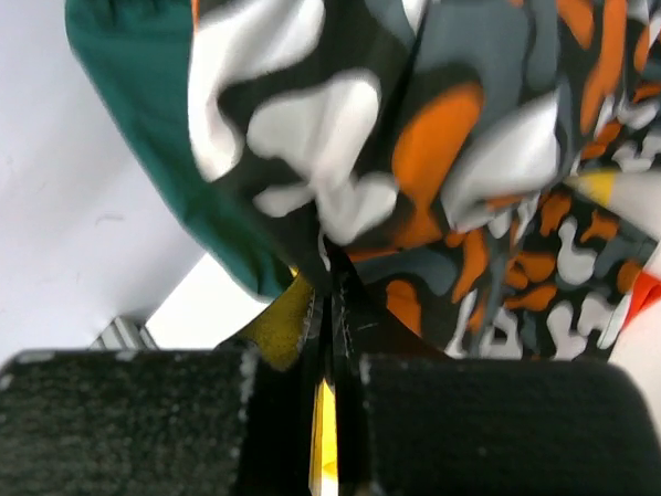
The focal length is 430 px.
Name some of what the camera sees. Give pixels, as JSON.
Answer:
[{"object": "orange-black-white patterned shorts", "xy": [468, 148]}]

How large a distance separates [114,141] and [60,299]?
0.736 ft

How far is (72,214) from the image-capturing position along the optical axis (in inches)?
20.83

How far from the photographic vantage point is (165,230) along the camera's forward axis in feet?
2.015

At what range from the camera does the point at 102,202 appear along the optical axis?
0.544 metres

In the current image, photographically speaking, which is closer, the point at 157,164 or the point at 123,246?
the point at 157,164

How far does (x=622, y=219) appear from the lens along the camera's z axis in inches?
16.02

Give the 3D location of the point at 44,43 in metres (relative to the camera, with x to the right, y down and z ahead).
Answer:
(-0.297, -0.211, 0.440)

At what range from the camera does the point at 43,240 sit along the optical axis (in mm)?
521

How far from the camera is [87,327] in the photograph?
608 mm

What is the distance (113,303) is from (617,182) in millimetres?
645

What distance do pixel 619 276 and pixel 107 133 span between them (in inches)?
22.22

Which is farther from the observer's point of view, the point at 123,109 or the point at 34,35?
the point at 34,35

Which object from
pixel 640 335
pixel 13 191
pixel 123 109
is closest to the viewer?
pixel 123 109

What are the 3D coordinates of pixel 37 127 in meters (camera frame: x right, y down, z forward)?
(-0.323, -0.132, 0.467)

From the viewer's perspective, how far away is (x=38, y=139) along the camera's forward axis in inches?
18.60

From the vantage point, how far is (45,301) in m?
0.555

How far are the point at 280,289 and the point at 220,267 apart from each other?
0.252 m
